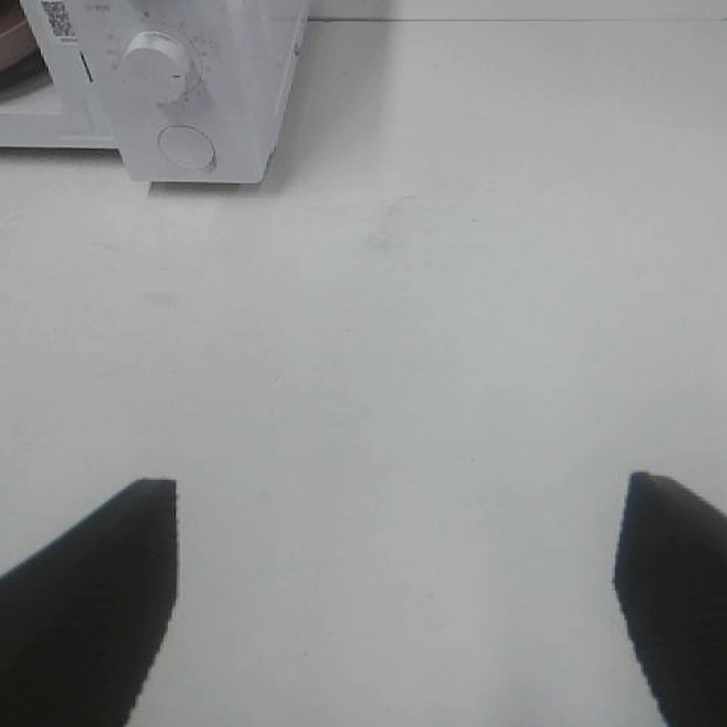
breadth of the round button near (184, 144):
3.5 centimeters.
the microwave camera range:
44.8 centimeters.
